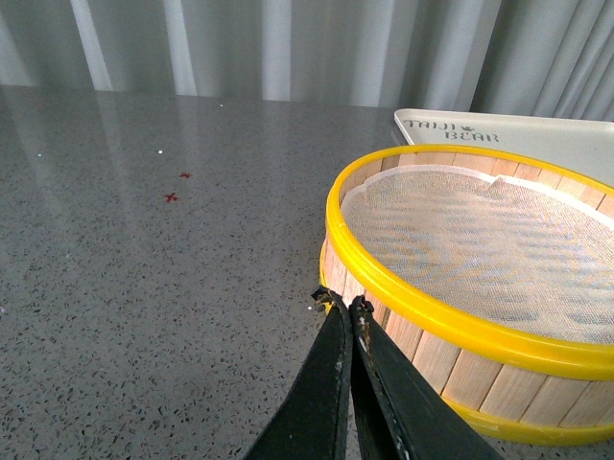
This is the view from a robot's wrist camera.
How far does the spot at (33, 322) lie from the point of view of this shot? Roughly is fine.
23 centimetres

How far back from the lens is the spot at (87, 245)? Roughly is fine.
30 centimetres

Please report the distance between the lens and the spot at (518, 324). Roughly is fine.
21 centimetres

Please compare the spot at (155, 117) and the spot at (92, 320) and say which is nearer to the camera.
the spot at (92, 320)

